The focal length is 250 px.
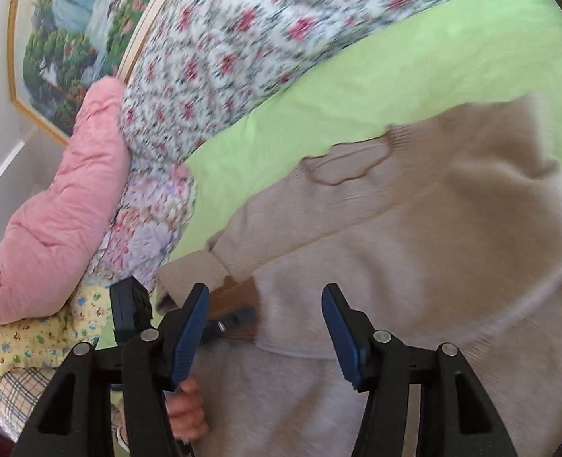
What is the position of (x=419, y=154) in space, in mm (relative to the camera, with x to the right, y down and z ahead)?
(152, -79, 228)

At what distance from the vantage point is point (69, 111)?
83.7 cm

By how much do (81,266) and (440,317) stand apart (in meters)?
0.800

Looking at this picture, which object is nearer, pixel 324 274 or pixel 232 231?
pixel 324 274

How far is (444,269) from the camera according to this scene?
0.155 meters

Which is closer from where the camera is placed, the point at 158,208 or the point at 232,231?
the point at 232,231

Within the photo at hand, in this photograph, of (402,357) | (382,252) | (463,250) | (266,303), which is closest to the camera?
(402,357)

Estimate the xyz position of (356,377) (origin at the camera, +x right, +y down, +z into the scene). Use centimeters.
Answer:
(2.6, 4.9, 6.7)

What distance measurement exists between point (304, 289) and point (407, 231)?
12.0 cm

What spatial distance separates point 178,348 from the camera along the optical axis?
0.071m

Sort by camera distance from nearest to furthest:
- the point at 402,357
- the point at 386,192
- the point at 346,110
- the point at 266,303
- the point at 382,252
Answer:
the point at 402,357, the point at 382,252, the point at 386,192, the point at 266,303, the point at 346,110

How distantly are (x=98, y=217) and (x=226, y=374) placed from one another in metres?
0.613

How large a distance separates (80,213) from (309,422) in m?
0.744

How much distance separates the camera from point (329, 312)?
0.105 meters

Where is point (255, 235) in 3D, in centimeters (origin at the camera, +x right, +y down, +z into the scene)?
(-3.7, 1.0, 36.2)

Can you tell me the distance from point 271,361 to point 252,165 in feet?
1.269

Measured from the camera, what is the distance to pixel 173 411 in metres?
0.180

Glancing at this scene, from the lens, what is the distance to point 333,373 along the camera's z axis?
0.577 feet

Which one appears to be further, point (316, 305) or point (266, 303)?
point (266, 303)

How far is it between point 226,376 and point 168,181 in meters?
0.611

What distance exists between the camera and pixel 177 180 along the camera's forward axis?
2.234 feet

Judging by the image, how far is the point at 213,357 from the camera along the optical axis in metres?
0.288

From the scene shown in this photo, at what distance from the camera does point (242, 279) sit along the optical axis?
33.4 cm
